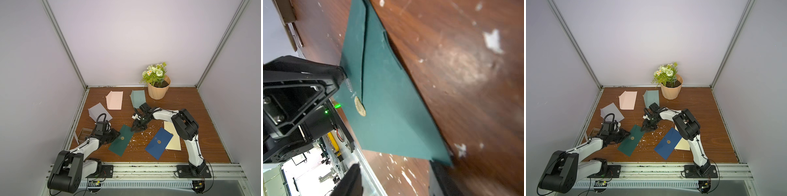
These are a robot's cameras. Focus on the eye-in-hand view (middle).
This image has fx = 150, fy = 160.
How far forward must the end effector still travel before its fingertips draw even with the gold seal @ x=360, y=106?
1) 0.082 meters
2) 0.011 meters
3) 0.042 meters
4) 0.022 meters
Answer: 1
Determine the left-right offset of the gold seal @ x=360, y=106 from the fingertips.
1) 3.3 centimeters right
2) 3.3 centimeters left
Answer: 2
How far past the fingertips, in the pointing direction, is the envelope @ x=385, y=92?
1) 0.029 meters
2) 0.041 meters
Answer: 2
